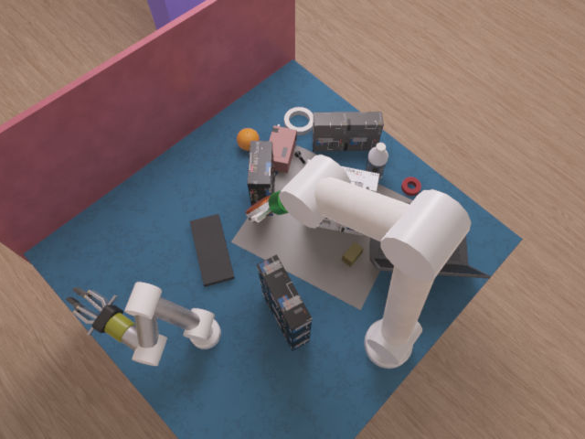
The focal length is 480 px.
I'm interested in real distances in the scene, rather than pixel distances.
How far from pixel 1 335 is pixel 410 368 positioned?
1.733 m

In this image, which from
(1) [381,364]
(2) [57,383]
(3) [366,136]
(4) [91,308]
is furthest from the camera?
(2) [57,383]

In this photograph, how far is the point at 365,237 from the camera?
1.559 m

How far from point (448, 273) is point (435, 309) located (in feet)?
0.621

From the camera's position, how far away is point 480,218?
1.587m

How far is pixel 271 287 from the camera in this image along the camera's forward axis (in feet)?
3.953

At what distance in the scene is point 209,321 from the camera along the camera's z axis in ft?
4.314

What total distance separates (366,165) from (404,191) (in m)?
0.158

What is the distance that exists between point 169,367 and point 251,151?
26.24 inches

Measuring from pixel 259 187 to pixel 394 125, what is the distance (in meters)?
1.396

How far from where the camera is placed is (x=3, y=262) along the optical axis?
2262mm

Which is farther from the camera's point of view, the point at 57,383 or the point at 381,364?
the point at 57,383

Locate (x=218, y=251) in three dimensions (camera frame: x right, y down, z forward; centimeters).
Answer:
(-23.1, 10.1, 152.0)

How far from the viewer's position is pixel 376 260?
1.463 meters

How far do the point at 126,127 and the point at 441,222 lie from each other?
1.086m

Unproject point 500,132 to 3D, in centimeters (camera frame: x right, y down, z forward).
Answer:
(114.4, -48.1, 256.6)

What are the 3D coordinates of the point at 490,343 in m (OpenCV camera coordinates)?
(0.876, 0.548, 2.069)

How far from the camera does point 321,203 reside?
944mm

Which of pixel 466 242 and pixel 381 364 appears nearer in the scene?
pixel 381 364

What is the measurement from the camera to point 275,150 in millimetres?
1634

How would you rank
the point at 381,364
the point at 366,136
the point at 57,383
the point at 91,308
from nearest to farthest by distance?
1. the point at 381,364
2. the point at 91,308
3. the point at 366,136
4. the point at 57,383

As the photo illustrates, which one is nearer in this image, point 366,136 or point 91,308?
point 91,308

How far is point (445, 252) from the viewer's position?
75.4 cm
